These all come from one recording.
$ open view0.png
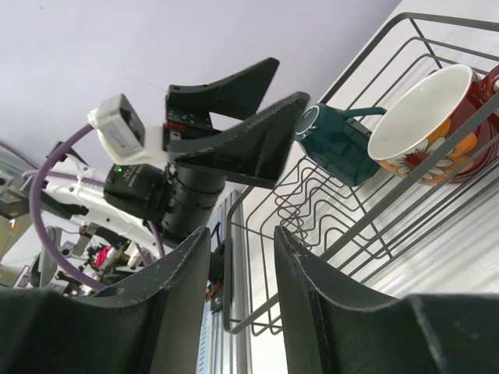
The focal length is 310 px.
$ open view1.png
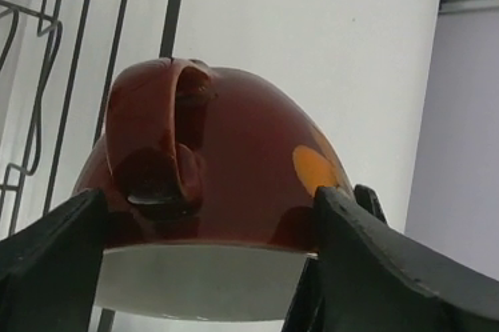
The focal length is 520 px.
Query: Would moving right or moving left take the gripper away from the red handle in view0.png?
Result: Left
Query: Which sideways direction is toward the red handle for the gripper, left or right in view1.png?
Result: Left
